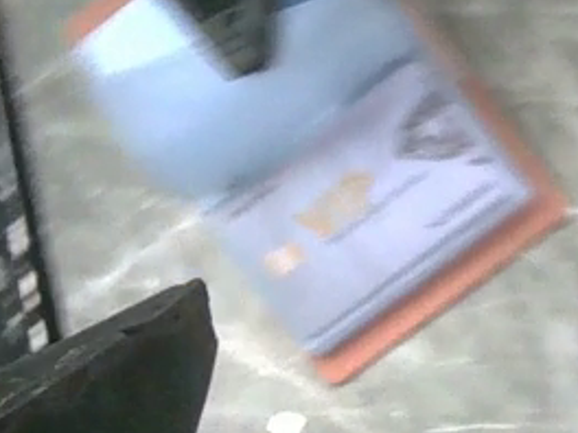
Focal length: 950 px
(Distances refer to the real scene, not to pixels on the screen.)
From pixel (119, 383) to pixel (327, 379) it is 8.8 inches.
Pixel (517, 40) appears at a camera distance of 13.5 inches.
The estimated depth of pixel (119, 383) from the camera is 4.9 inches.
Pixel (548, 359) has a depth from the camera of 12.4 inches.
